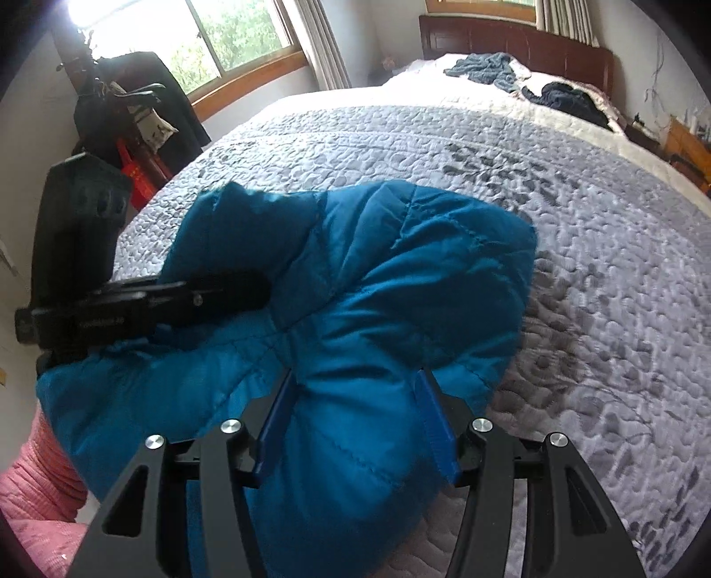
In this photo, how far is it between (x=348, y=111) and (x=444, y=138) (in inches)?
10.47

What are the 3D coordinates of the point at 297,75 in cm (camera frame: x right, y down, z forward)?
(-42.5, -165.7, 144.5)

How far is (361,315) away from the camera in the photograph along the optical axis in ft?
0.420

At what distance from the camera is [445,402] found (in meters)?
0.090

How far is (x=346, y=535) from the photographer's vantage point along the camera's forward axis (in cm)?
8.2

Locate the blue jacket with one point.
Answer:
(400, 276)

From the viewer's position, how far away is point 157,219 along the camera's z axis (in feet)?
1.487

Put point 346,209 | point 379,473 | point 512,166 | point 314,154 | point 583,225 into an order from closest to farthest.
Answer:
point 379,473
point 346,209
point 583,225
point 512,166
point 314,154

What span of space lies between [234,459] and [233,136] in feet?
2.583

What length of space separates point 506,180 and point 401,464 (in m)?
0.316

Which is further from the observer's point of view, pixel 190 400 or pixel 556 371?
pixel 556 371

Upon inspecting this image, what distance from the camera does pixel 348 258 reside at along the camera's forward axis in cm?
13.8

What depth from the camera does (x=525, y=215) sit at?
0.231 meters

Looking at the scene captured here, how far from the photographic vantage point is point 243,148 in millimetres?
504

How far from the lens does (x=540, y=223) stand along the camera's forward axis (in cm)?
22.2

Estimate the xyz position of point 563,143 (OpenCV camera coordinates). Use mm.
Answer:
(336, -256, 283)

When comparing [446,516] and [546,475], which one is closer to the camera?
[546,475]

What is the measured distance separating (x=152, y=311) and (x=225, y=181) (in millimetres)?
433
